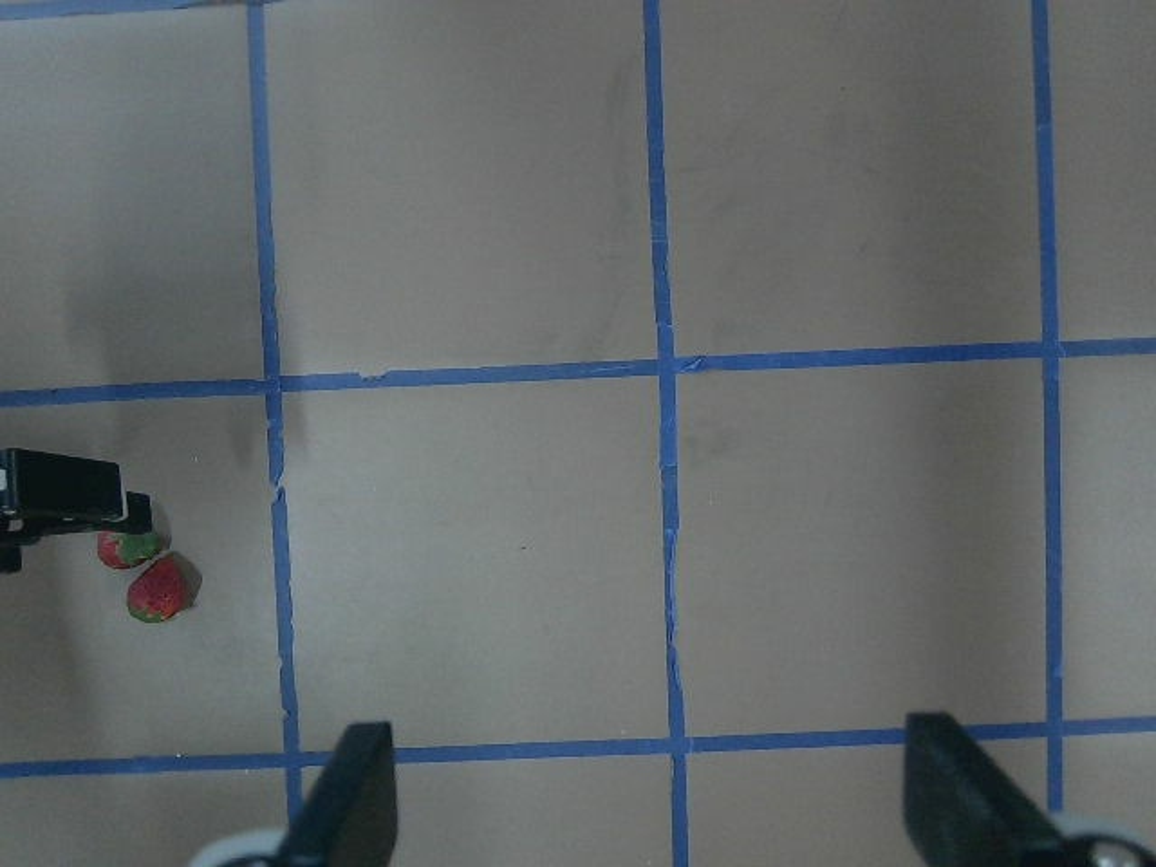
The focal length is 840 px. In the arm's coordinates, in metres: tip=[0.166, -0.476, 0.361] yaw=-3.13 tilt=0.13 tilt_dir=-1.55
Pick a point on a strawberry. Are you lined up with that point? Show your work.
Strawberry: at (158, 595)
Spot straight below the gripper: (608, 541)
Offset right in the picture ≈ -0.270 m
Offset up in the picture ≈ -0.025 m
Picture right, in the arm's axes = (cos(yaw), sin(yaw)) = (cos(-3.13), sin(-3.13)) = (-1.000, -0.012)
Picture up, in the arm's axes = (-sin(yaw), cos(yaw)) = (0.012, -1.000)
Move = offset right · picture right + offset up · picture up = -0.270 · (-1.000, -0.012) + (-0.025) · (0.012, -1.000) = (0.270, 0.028) m
Goal = tip + move = (0.166, -0.476) + (0.270, 0.028) = (0.436, -0.448) m
Length of the move = √(0.270² + 0.028²) = 0.271 m
Lined up (within 0.02 m)? 0.271 ≥ 0.02, so no
